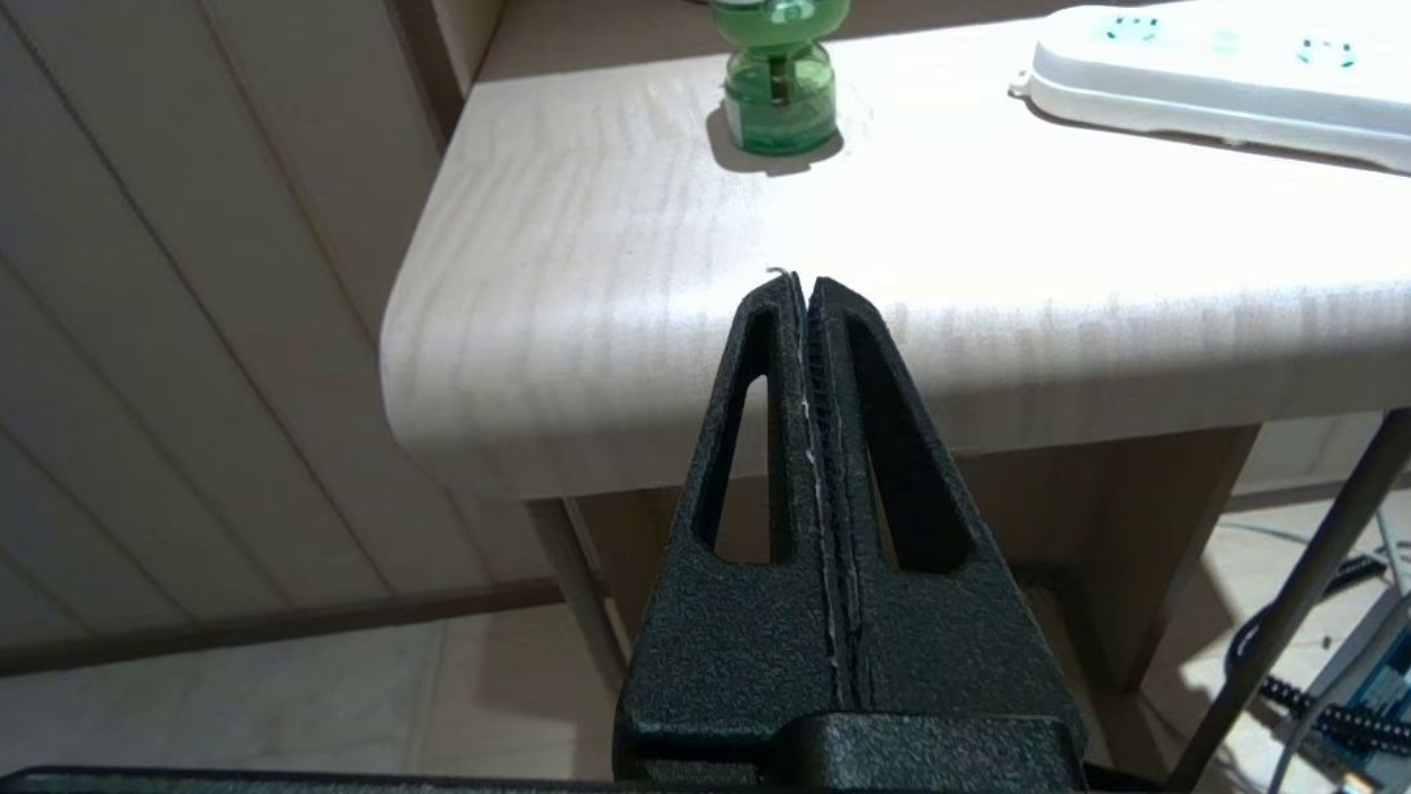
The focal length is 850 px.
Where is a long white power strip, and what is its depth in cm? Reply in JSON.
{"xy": [1377, 97], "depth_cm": 30.0}
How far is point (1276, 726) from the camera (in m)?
0.886
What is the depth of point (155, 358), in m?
0.778
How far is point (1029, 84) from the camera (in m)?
0.351
